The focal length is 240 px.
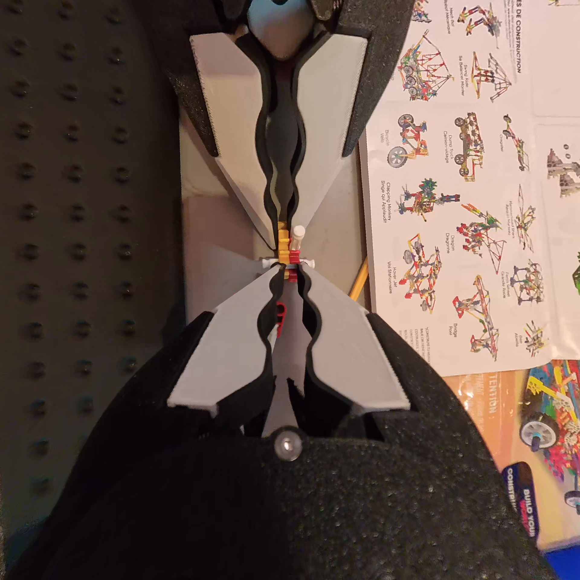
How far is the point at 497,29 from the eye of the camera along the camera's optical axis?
17.8cm

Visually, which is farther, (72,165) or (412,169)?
(412,169)

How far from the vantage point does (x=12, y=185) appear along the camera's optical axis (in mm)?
129

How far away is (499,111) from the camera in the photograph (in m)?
0.17

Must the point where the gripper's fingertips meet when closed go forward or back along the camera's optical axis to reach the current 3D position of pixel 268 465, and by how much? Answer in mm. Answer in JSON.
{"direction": "back", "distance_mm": 104}

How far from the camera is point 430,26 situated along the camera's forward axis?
16.6 cm

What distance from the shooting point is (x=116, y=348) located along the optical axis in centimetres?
13.8

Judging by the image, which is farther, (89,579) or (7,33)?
(7,33)

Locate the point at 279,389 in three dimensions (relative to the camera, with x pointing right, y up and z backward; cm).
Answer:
(-0.7, -6.9, -16.9)

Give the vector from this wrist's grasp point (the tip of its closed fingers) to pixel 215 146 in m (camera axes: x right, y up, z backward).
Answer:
(-0.035, 0.051, 0.040)

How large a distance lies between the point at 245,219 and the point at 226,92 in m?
0.07

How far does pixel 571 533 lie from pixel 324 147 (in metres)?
0.33

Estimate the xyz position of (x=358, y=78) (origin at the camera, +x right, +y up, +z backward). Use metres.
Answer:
(0.027, 0.082, -0.094)

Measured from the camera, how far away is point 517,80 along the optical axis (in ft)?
0.61

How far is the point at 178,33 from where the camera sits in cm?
8.6

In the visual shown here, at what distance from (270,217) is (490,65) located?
0.649ft

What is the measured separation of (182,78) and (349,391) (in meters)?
0.13

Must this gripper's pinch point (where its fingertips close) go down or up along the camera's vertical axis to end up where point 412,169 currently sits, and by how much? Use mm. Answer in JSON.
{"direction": "up", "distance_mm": 66}

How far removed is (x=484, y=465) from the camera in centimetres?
5.2

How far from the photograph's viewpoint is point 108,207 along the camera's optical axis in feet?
0.45

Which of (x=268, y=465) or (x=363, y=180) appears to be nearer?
(x=268, y=465)

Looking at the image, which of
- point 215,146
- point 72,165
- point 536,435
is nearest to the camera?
point 215,146

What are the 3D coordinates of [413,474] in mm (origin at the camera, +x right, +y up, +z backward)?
(24, -36, -47)

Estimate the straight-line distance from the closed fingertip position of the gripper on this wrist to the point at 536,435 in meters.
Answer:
0.23

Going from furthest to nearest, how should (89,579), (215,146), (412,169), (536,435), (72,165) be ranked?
(536,435), (412,169), (72,165), (215,146), (89,579)

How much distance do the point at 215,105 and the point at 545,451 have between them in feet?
1.05

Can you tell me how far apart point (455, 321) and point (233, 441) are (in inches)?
6.74
